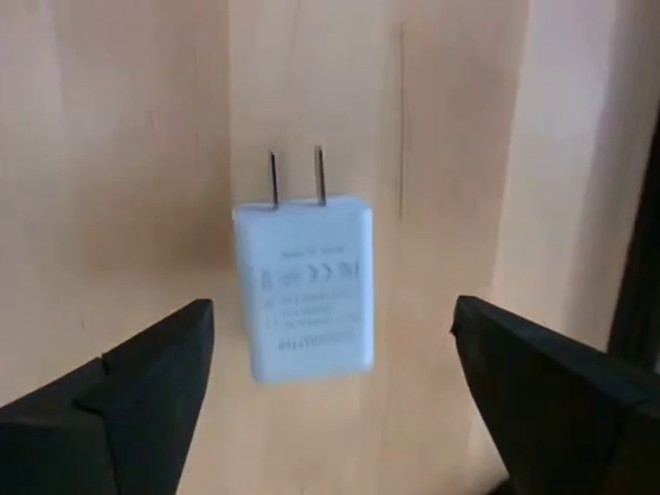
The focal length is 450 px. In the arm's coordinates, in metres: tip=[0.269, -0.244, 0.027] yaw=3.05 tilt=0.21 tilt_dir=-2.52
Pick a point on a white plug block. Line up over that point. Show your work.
White plug block: pixel (304, 311)
Spot straight below the gripper: (332, 302)
Gap right in the image: about -0.008 m
Gap up in the image: about -0.003 m
Image right, in the arm's axes = (cos(yaw), sin(yaw)) = (cos(3.05), sin(3.05)) = (-0.996, 0.091)
Image up, in the arm's axes = (-sin(yaw), cos(yaw)) = (-0.091, -0.996)
Move = gap right * image right + gap up * image up = -0.008 * (-0.996, 0.091) + (-0.003) * (-0.091, -0.996) = (0.008, 0.002) m
Target = tip + move = (0.269, -0.244) + (0.008, 0.002) = (0.277, -0.242) m
Distance to move = sqrt(0.008^2 + 0.002^2) = 0.008 m
Lined up to begin with (within 0.02 m)? 0.008 < 0.02, so yes
